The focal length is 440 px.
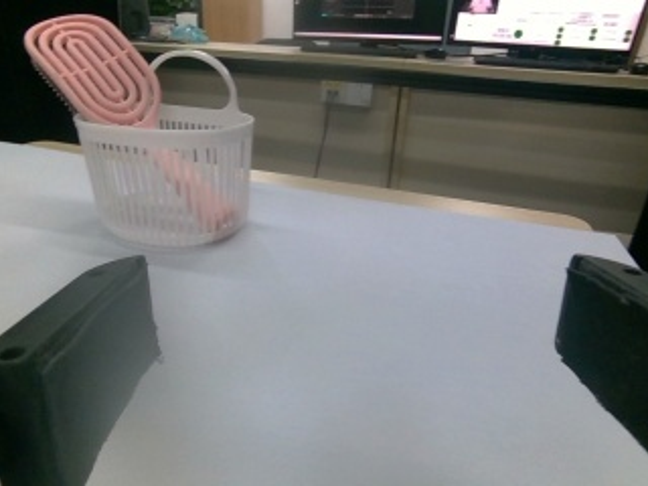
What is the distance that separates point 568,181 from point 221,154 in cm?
136.4

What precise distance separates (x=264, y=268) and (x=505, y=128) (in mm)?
1290

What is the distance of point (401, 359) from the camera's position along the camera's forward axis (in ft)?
0.792

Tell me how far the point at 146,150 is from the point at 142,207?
0.046 m

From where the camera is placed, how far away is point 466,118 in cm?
142.4

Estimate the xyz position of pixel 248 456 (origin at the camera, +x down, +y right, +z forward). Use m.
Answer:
(0.090, -0.032, 0.185)

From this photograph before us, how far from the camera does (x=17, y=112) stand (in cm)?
135.2

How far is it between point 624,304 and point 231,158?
0.293 meters

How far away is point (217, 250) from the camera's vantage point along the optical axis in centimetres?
34.4

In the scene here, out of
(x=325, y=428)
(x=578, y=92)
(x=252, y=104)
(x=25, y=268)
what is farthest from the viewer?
(x=252, y=104)

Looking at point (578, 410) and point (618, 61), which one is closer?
point (578, 410)

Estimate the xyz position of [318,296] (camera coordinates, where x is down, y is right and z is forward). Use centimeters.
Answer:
(3.5, -0.4, 29.2)

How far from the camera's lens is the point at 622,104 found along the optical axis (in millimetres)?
1202

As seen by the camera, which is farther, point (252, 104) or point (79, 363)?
point (252, 104)

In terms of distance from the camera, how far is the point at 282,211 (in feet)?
1.375

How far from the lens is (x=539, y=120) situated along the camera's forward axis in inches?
53.02

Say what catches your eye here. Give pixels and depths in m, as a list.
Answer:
- pink hairbrush [94,65]: 0.353 m
- small white slatted basket [165,183]: 0.315 m

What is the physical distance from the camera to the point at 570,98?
4.090 ft
